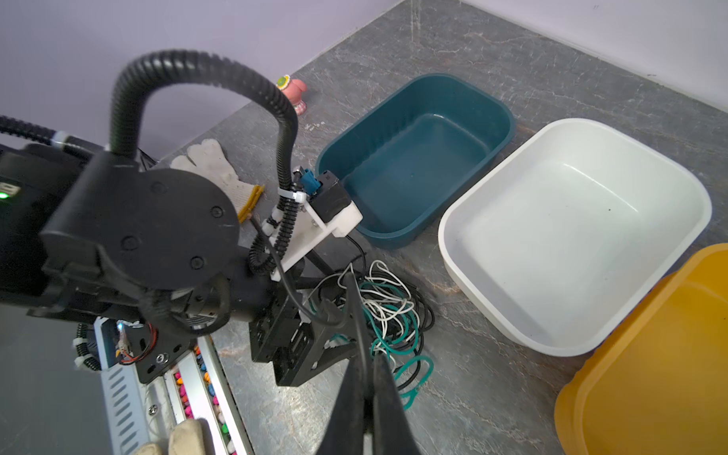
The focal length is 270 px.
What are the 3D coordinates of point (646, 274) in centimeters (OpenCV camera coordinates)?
(25.2, 3.9, 23.6)

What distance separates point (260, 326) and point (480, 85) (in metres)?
0.472

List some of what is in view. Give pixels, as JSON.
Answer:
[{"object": "thin black cable", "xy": [432, 317]}]

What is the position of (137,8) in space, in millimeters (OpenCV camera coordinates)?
(-347, -313, 402)

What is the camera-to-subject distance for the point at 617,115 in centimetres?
37.7

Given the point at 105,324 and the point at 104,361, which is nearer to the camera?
the point at 104,361

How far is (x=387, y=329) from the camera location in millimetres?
300

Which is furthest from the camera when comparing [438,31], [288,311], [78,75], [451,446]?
[438,31]

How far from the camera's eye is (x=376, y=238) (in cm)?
28.8

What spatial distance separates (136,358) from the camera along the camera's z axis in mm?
335

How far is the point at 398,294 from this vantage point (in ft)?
1.045

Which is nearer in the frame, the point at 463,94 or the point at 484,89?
the point at 463,94

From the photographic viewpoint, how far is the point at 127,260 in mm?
117

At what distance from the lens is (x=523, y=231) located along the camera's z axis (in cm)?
32.7

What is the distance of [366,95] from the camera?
0.484 metres

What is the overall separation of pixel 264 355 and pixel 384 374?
0.554ft

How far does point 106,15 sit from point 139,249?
49.1cm

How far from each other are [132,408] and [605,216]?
1.976 ft
